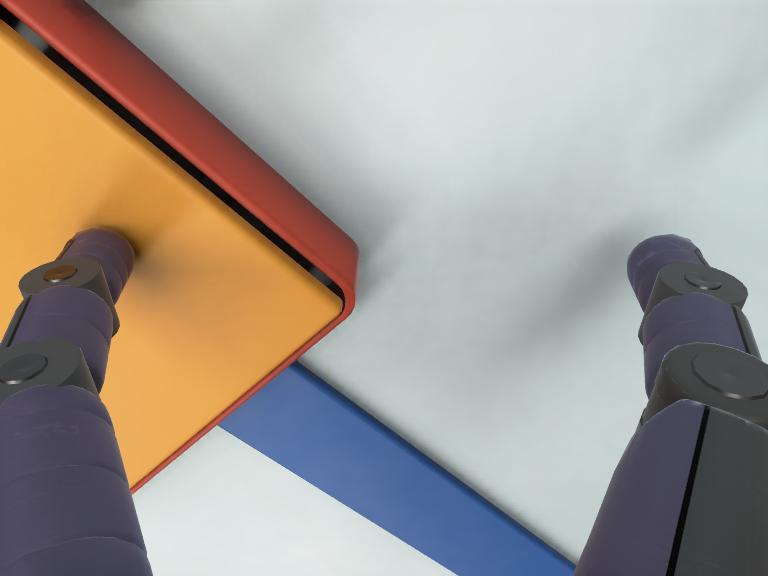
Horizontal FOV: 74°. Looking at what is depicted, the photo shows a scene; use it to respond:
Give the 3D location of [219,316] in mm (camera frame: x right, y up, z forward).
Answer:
(-49, -8, 151)

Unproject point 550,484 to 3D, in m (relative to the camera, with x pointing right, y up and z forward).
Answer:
(0.079, -0.094, 0.243)

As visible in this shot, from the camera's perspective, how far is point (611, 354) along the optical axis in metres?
0.200

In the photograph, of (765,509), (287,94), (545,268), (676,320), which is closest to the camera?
(765,509)

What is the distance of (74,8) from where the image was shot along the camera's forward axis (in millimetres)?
132

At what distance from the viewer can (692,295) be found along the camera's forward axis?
10.5 cm

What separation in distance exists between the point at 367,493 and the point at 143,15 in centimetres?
20.7

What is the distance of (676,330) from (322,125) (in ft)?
0.362

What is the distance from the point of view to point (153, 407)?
17.2 cm

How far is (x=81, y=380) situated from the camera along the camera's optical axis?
8.6 centimetres

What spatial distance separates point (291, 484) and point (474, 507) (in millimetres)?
89

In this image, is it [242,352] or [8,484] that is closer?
[8,484]

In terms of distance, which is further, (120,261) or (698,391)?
(120,261)

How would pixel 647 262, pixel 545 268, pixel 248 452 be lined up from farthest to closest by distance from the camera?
pixel 248 452 > pixel 545 268 > pixel 647 262

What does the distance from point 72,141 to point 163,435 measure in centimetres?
10.4

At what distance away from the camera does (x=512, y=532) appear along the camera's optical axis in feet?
0.832

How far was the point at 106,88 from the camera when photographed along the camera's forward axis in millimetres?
124

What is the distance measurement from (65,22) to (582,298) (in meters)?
0.177

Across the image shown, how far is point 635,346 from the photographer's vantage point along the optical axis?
0.198 m

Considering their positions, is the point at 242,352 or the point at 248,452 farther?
the point at 248,452

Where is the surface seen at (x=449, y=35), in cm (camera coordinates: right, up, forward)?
(1.8, 7.0, 14.1)

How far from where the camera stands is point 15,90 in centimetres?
11.8

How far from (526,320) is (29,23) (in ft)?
0.560
